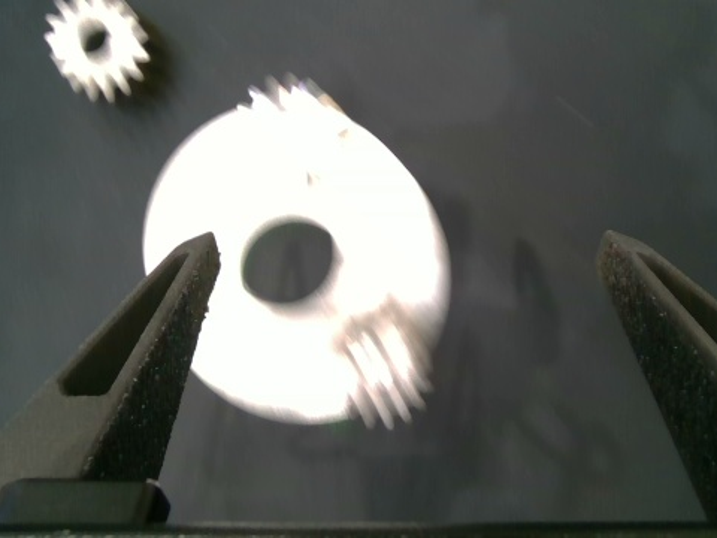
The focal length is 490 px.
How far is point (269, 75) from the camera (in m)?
0.223
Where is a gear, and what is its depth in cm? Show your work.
Pixel: (96, 38)
Opposite edges: (53, 50), (145, 50)
Size in the image = 145 - 53 = 92 px
True size ~ 4.1 cm
Distance from the camera = focal length * true size / size in the image = 490 * 4.1 / 92 = 21.8 cm
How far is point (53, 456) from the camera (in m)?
0.066
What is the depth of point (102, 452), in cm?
6.9
